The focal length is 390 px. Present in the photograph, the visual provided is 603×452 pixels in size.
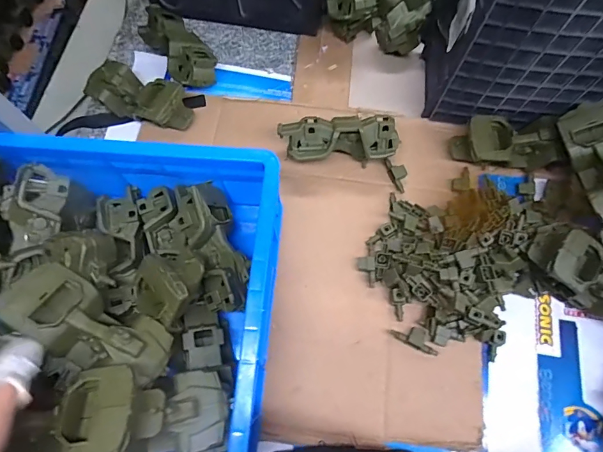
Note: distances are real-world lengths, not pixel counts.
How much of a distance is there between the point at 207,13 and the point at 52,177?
1.497ft

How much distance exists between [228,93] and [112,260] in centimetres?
36.6

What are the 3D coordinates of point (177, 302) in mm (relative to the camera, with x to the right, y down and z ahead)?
(-139, 86, 435)

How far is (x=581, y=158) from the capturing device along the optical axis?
551mm

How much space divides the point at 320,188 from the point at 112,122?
1.283 feet

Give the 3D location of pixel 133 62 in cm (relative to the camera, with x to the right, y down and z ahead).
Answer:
(-31.6, -30.7, 72.6)

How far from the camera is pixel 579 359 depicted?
0.550 meters

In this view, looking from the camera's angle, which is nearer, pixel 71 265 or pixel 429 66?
pixel 71 265

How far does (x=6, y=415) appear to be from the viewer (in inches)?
10.97

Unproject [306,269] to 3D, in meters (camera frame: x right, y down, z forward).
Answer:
(0.008, 0.067, 0.592)

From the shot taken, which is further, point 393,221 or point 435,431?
point 393,221

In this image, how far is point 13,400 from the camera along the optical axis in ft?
0.940

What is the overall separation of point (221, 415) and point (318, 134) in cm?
40.3

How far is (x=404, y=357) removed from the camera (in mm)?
535

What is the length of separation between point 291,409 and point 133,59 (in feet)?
2.209

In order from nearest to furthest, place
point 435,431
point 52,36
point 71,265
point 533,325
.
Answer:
point 71,265 → point 435,431 → point 533,325 → point 52,36

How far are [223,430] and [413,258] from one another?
0.338 m

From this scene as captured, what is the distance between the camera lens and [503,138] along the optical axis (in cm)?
60.1

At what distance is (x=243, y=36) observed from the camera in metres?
0.754

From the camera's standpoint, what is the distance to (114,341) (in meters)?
0.404

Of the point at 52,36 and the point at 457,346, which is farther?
the point at 52,36

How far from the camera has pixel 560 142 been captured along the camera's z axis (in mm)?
568

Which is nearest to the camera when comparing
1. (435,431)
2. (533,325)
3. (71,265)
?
(71,265)
